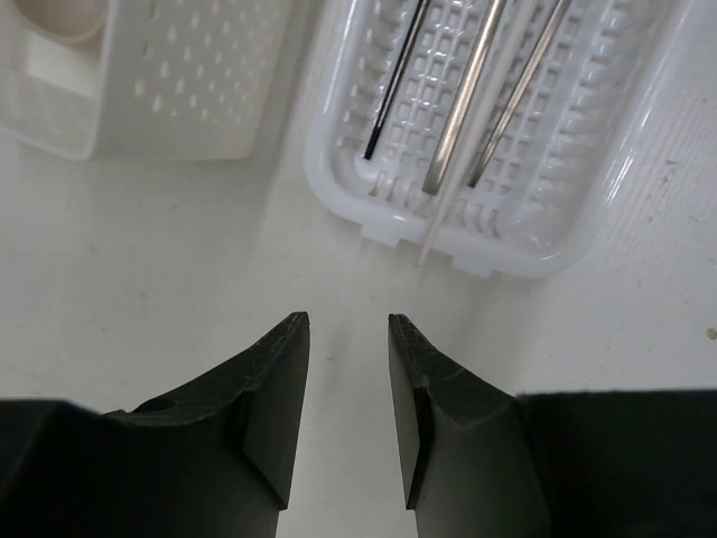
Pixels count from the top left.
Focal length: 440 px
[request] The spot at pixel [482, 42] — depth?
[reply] about 17.1 centimeters
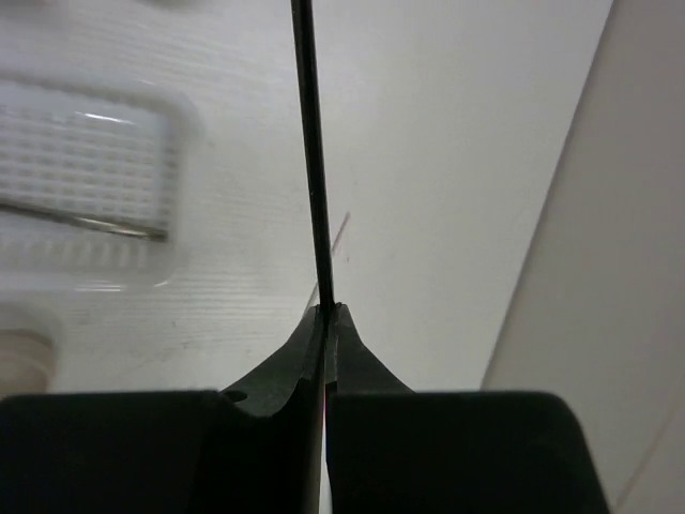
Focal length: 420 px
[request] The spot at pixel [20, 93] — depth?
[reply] about 20.4 centimeters
